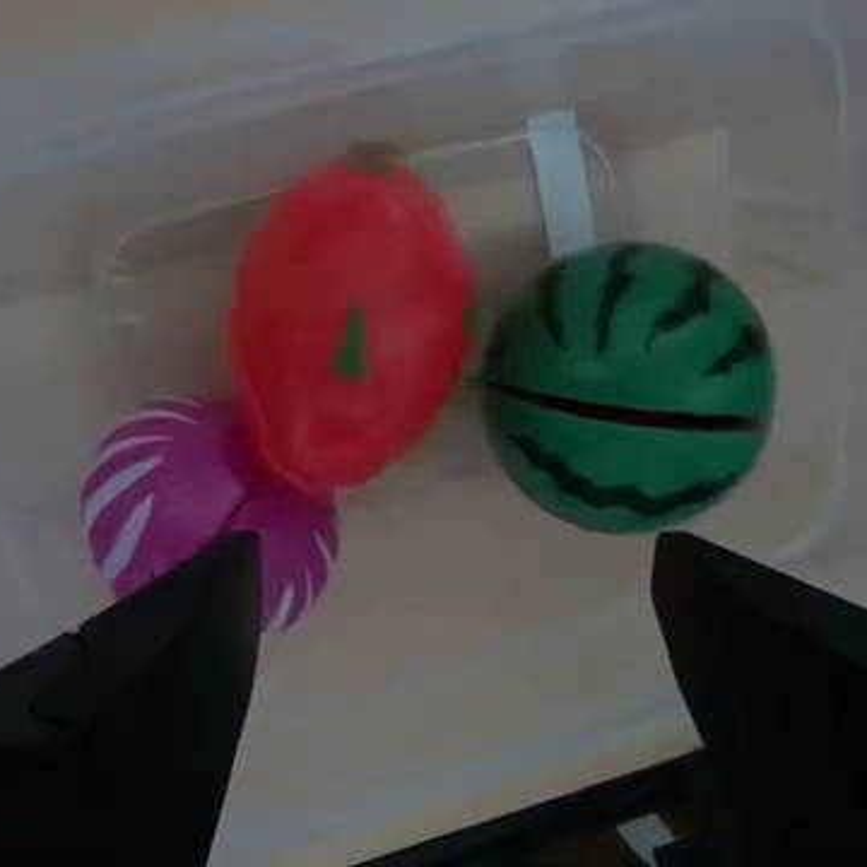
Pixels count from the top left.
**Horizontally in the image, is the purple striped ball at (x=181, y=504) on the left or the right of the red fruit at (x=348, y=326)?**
left

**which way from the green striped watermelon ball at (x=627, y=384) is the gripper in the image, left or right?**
left

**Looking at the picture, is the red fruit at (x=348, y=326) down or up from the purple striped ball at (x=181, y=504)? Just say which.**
up

